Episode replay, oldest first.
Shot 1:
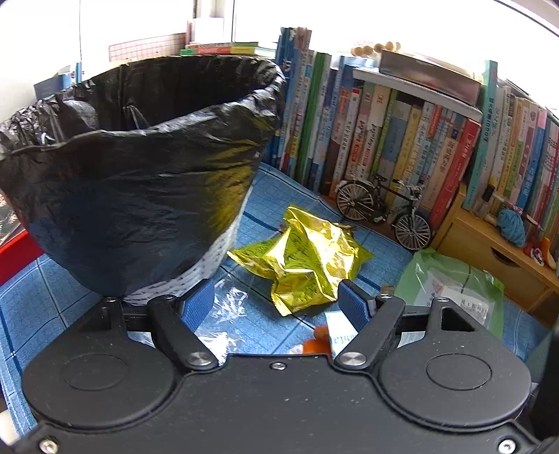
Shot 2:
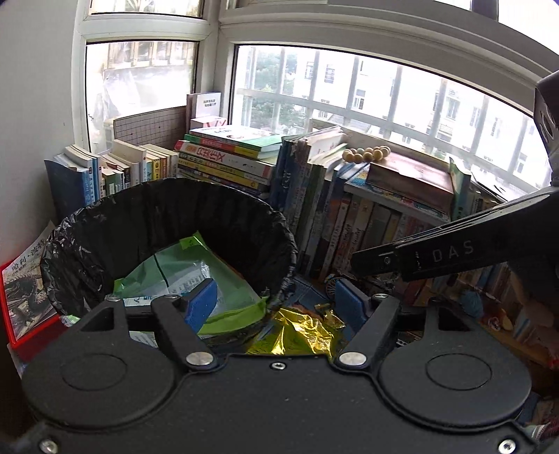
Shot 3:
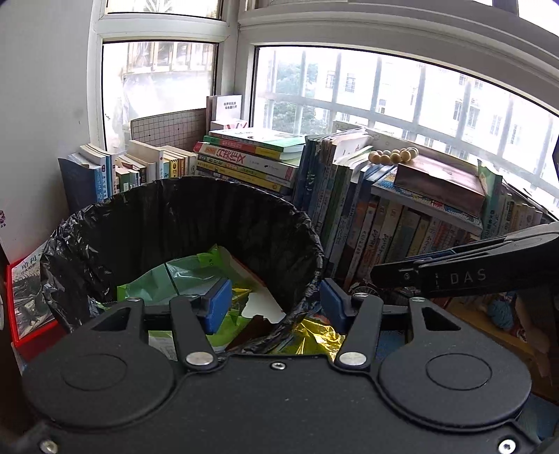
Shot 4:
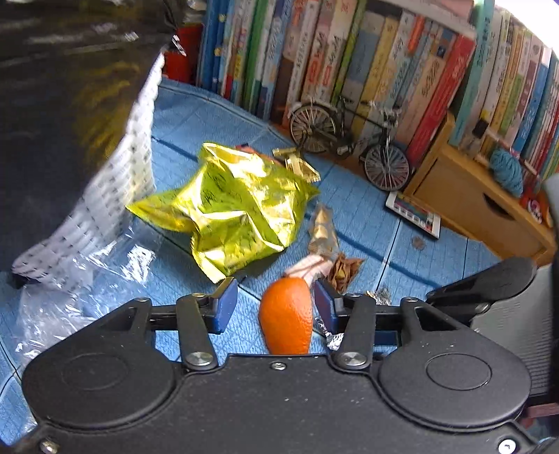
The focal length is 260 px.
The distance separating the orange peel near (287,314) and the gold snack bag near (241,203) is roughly 105 mm.
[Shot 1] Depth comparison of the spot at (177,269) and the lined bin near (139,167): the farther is the spot at (177,269).
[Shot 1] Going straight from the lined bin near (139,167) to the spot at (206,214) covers 71 mm.
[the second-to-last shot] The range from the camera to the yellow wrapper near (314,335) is 386 mm.
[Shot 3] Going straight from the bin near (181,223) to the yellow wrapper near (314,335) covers 267 mm.
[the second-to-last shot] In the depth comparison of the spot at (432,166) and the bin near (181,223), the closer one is the bin near (181,223).
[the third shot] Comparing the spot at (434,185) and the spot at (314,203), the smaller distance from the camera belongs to the spot at (434,185).
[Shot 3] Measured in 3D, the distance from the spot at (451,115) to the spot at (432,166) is 209 mm.
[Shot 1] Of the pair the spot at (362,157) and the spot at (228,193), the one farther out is the spot at (362,157).
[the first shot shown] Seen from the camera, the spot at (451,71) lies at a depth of 269 mm.
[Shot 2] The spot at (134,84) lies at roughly 562 mm from the camera.
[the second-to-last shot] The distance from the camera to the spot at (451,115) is 491 mm.
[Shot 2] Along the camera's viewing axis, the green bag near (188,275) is 353 mm out.
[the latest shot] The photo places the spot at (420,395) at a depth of 42 mm.
